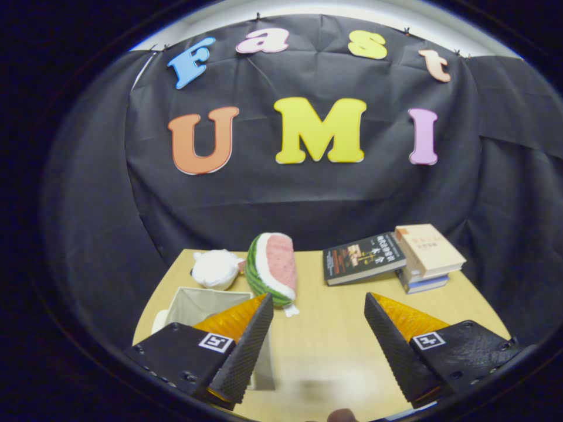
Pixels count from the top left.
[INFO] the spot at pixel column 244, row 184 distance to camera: 0.77 meters
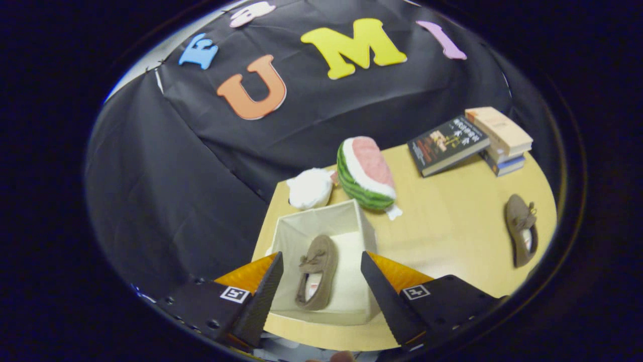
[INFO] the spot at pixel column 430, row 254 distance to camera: 0.28 meters
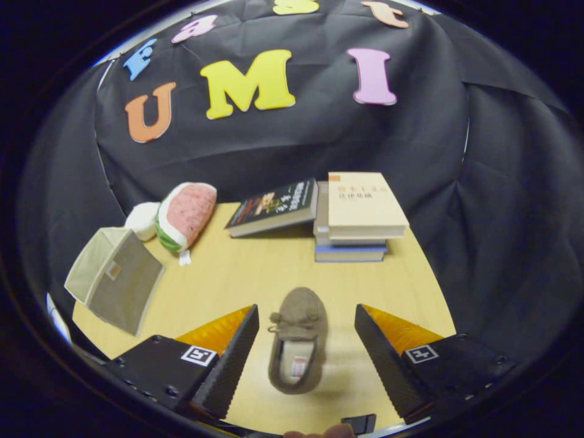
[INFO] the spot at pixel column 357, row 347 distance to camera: 0.23 meters
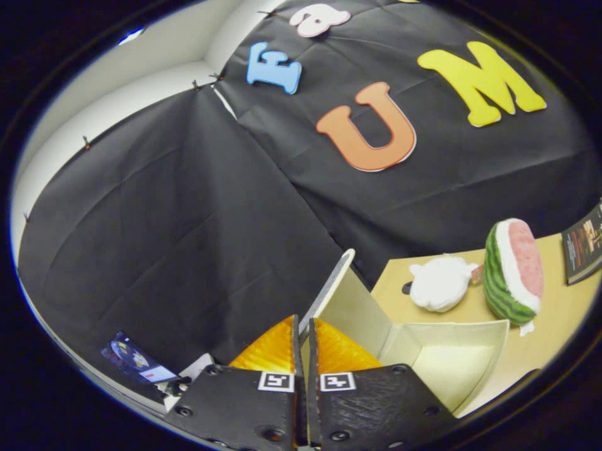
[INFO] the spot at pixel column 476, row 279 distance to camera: 0.32 meters
